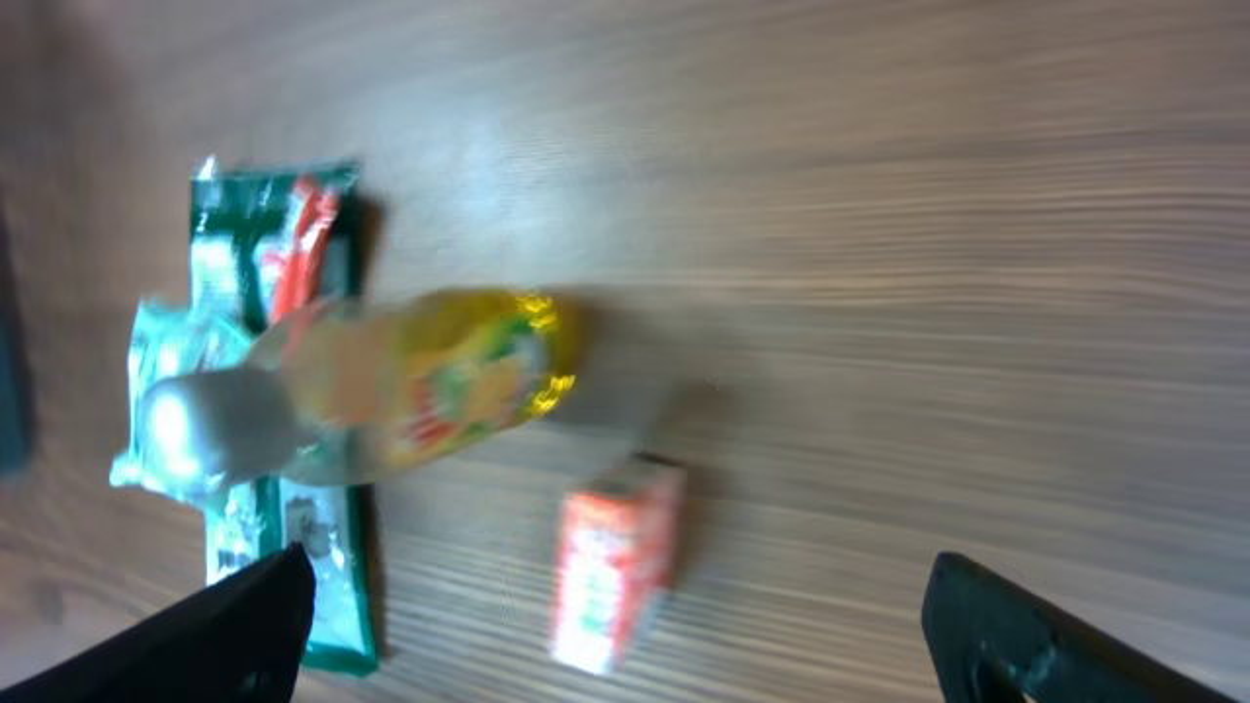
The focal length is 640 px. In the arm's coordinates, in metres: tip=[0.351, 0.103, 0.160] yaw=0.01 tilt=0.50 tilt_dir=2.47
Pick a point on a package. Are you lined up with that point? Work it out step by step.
Package: pixel (618, 534)
Where the gripper would land: (787, 390)
Offset right in the image ≈ -0.050 m
Offset up in the image ≈ -0.047 m
Image right, in the arm's axes = (cos(yaw), sin(yaw)) = (cos(0.01), sin(0.01)) = (1.000, 0.010)
Image up, in the arm's axes = (-sin(yaw), cos(yaw)) = (-0.010, 1.000)
Move = offset right * image right + offset up * image up = -0.050 * (1.000, 0.010) + (-0.047) * (-0.010, 1.000) = (-0.050, -0.048) m
Goal = tip + move = (0.351, 0.103) + (-0.050, -0.048) = (0.301, 0.055) m
Distance to move = sqrt((-0.050)^2 + (-0.048)^2) = 0.069 m
Lined up (within 0.02 m)? 0.069 >= 0.02, so no
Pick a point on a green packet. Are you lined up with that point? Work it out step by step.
Green packet: pixel (270, 514)
Where the gripper would land: (787, 390)
Offset right in the image ≈ -0.298 m
Offset up in the image ≈ -0.100 m
Image right, in the arm's axes = (cos(yaw), sin(yaw)) = (cos(0.01), sin(0.01)) = (1.000, 0.010)
Image up, in the arm's axes = (-sin(yaw), cos(yaw)) = (-0.010, 1.000)
Move = offset right * image right + offset up * image up = -0.298 * (1.000, 0.010) + (-0.100) * (-0.010, 1.000) = (-0.297, -0.103) m
Goal = tip + move = (0.351, 0.103) + (-0.297, -0.103) = (0.054, 0.000) m
Distance to move = sqrt((-0.297)^2 + (-0.103)^2) = 0.314 m
Lined up (within 0.02 m)? 0.314 >= 0.02, so no
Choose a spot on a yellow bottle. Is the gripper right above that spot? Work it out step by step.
Yellow bottle: pixel (426, 372)
Where the gripper would land: (787, 390)
Offset right in the image ≈ -0.101 m
Offset up in the image ≈ 0.014 m
Image right, in the arm's axes = (cos(yaw), sin(yaw)) = (cos(0.01), sin(0.01)) = (1.000, 0.010)
Image up, in the arm's axes = (-sin(yaw), cos(yaw)) = (-0.010, 1.000)
Move = offset right * image right + offset up * image up = -0.101 * (1.000, 0.010) + 0.014 * (-0.010, 1.000) = (-0.101, 0.013) m
Goal = tip + move = (0.351, 0.103) + (-0.101, 0.013) = (0.250, 0.116) m
Distance to move = sqrt((-0.101)^2 + 0.013^2) = 0.102 m
Lined up (within 0.02 m)? 0.102 >= 0.02, so no
